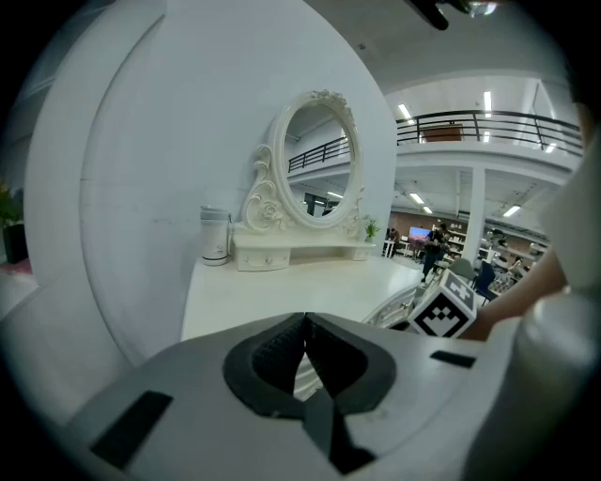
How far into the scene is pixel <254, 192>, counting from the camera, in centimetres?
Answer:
47.5 centimetres
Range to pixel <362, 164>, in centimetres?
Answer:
73.0 centimetres
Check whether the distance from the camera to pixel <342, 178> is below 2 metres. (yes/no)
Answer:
Yes
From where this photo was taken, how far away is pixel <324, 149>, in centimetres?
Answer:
64.0 centimetres
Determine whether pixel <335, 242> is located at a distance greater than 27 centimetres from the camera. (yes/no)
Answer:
Yes
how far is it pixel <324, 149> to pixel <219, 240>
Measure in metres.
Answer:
0.641 metres
